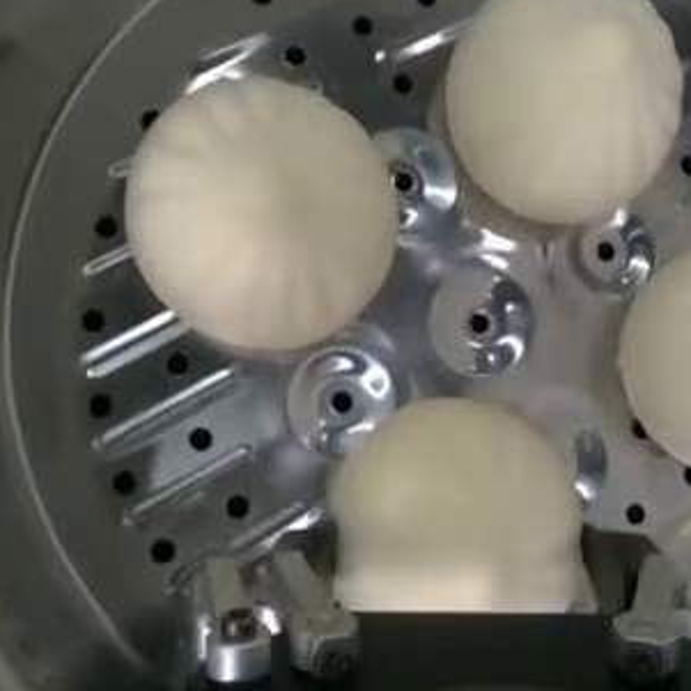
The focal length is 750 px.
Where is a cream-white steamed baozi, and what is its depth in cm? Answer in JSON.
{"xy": [262, 203], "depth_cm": 19.3}
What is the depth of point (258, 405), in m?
0.226
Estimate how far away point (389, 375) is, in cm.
23.5
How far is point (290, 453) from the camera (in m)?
0.227
